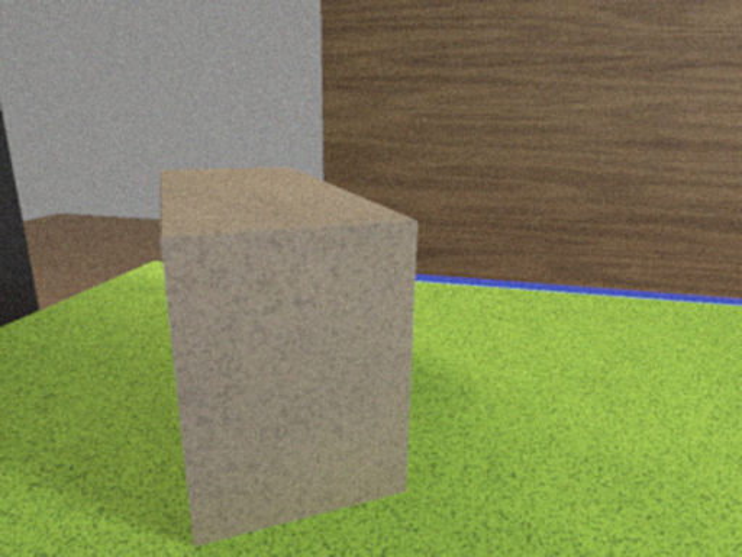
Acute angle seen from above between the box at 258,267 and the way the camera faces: 21°
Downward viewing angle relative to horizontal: 17°
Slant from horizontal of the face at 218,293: 90°
